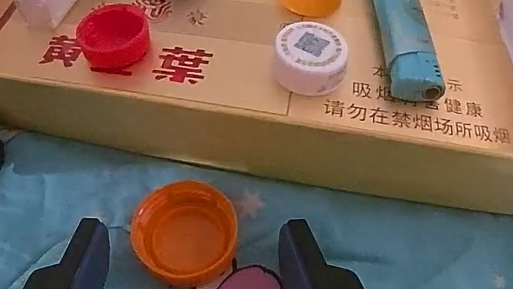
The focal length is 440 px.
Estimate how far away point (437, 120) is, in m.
0.150
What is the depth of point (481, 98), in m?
0.154
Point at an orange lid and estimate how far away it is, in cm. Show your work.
Pixel: (183, 230)
Endpoints: (183, 181), (183, 287)
Span in pixels = 287 - 181 = 106 px
True span ≈ 3.2 cm
Distance from the camera = focal length · true span / span in pixels = 440 · 3.2 / 106 = 13.3 cm
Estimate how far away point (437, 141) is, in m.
0.108
